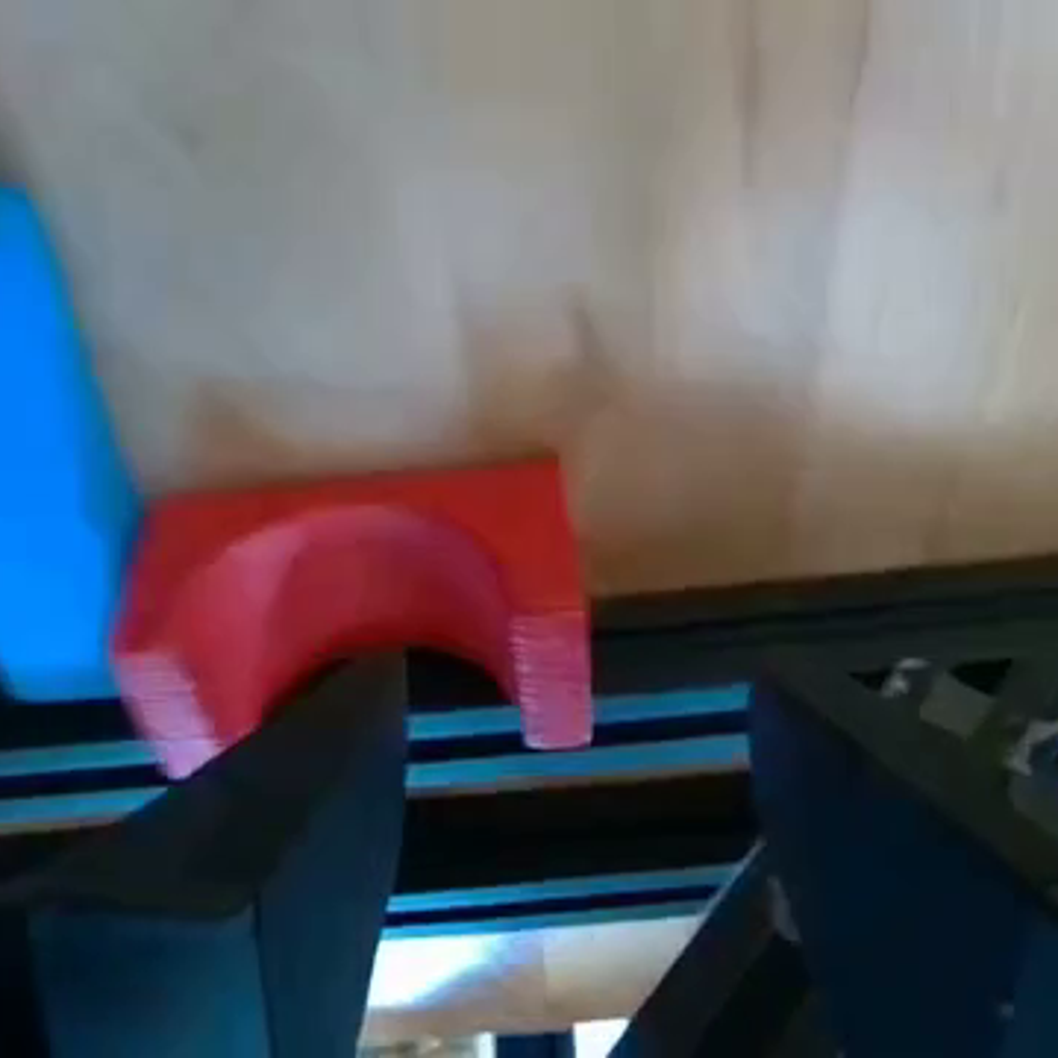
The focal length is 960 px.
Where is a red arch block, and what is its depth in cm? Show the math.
Location: (298, 574)
Edge pixels: (112, 647), (583, 600)
Size in the image = √((583 - 112)² + (647 - 600)²) = 473 px
Physical size ≈ 6.0 cm
Depth = focal length · physical size / size in the image = 960 · 6.0 / 473 = 12.2 cm
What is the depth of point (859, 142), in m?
0.105
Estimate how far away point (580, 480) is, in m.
0.136
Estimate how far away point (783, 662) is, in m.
0.102
